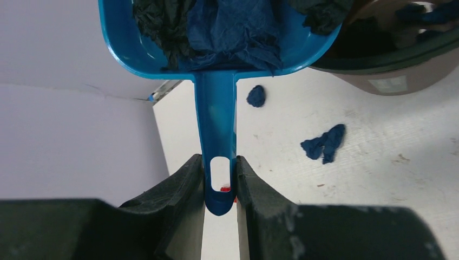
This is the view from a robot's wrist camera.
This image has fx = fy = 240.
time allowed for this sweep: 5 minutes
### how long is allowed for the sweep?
5 minutes

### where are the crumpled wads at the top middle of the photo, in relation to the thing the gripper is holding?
they're in the pan of the blue scoop the gripper is holding.

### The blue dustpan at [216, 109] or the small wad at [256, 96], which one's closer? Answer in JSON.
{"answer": "blue dustpan"}

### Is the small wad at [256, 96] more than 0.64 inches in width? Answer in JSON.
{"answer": true}

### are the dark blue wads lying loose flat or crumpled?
they're crumpled up.

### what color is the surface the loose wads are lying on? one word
white

